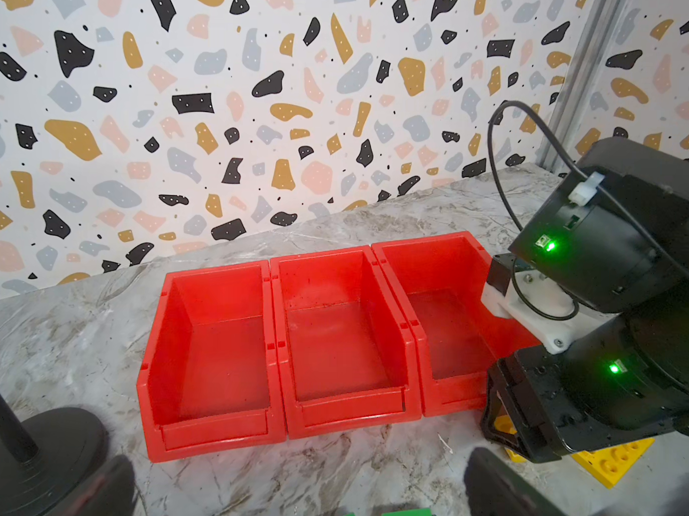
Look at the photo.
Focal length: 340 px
How far into the scene is the yellow lego near <606, 463>, counting from the camera (centimeters)? Just the number. Answer: 27.5
Align with the black stand near <46, 452>: left or right? Answer: left
Along the approach direction, how far must the gripper still advance to reach the black stand near <46, 452> (centimeters)? Just the number. Answer: 14.6
